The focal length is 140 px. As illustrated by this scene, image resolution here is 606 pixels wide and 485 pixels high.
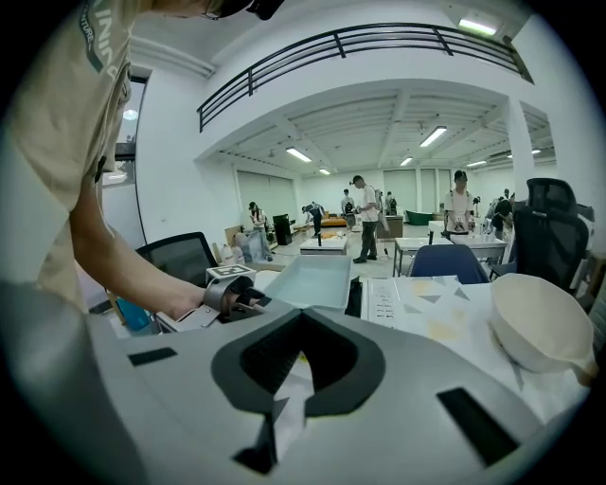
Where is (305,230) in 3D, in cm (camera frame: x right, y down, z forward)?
(10.5, -36.6, 616.8)

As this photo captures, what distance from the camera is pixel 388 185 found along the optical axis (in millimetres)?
4905

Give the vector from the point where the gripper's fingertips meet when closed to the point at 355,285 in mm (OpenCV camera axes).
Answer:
(144, 68, 243)

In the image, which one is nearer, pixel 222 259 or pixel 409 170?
pixel 222 259

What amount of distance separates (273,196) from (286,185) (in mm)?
1036

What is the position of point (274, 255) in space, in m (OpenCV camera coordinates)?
(-0.812, 0.458, 3.961)

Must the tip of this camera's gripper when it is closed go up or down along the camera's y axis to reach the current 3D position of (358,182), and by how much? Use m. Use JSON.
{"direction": "up", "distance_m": 1.118}

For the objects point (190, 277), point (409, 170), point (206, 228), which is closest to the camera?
point (190, 277)

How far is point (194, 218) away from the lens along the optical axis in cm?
255.1

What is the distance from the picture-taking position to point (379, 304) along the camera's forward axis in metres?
0.268

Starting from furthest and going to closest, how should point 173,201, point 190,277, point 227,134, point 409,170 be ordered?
1. point 409,170
2. point 173,201
3. point 227,134
4. point 190,277

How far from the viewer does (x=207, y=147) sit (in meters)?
2.098

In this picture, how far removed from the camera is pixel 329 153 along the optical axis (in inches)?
161.00

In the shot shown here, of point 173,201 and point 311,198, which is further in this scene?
point 311,198

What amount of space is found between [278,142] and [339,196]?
124.62 inches

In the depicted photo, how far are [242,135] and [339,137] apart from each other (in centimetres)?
223.3

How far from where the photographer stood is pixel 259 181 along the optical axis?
4364mm

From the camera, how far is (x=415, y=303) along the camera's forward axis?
0.331m

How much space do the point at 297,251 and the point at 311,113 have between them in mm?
3262

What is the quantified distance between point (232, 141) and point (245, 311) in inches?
116.94

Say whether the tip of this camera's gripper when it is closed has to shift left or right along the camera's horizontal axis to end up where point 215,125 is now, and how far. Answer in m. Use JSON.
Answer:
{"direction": "left", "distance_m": 1.552}

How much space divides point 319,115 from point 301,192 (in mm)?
3699

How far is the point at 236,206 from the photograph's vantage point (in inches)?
139.12

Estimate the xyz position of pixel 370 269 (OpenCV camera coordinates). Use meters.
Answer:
(1.272, 0.572, 2.506)

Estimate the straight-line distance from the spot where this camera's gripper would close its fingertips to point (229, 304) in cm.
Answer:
10.4

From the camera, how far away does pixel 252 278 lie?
21.7 cm

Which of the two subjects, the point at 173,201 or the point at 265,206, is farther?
the point at 265,206
